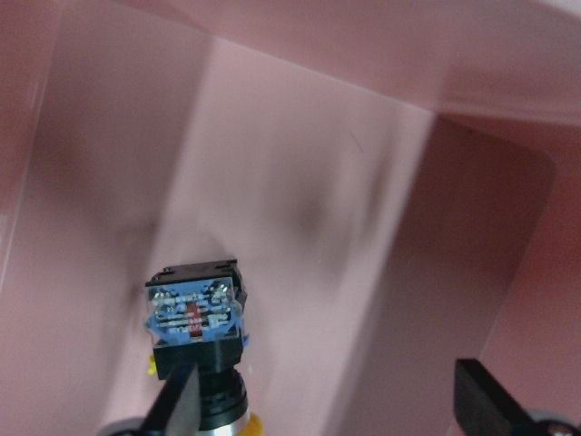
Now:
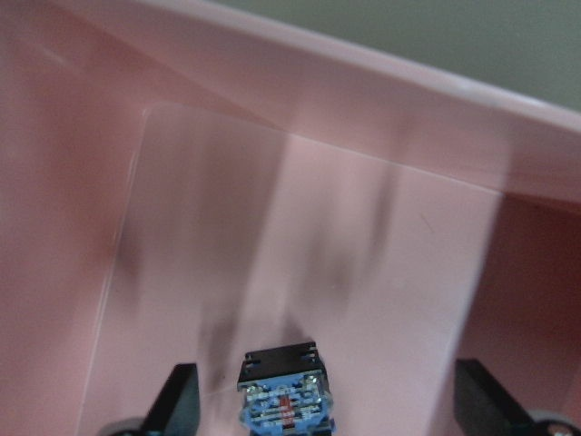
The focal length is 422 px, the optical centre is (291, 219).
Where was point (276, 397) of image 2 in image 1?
[183, 303]
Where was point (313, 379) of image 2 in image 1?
[224, 288]
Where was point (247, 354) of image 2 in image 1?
[165, 268]
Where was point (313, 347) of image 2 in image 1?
[233, 263]
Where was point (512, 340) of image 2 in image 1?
[438, 267]
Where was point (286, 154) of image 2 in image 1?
[211, 59]
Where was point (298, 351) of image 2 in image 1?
[215, 265]
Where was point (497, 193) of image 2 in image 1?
[429, 112]
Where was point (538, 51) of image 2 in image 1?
out of view
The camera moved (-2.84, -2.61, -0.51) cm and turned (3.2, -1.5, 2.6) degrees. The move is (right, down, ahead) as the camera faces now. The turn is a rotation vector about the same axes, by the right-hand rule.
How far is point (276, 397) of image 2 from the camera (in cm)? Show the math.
In image 1: (183, 303)
Lens distortion: small
Without the rotation = (183, 303) rotated by (-3.2, 1.5, -2.6) degrees = (198, 332)
Disparity in x = 198 - 276 = -78 px
Pixels from centre = 198 - 291 = -93 px
Depth = (focal length × move right - pixels from centre × move ahead) / disparity = (422 × (-2.84) - (-93) × (-0.51)) / (-78) = (-1198.48 - 47.43) / (-78) = -1245.91 / (-78) = 16.0 cm
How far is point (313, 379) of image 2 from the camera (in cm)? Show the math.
In image 1: (224, 288)
Lens distortion: small
Without the rotation = (224, 288) rotated by (-3.2, 1.5, -2.6) degrees = (238, 315)
Disparity in x = 238 - 313 = -75 px
Pixels from centre = 238 - 291 = -53 px
Depth = (focal length × move right - pixels from centre × move ahead) / disparity = (422 × (-2.84) - (-53) × (-0.51)) / (-75) = (-1198.48 - 27.03) / (-75) = -1225.51 / (-75) = 16.3 cm
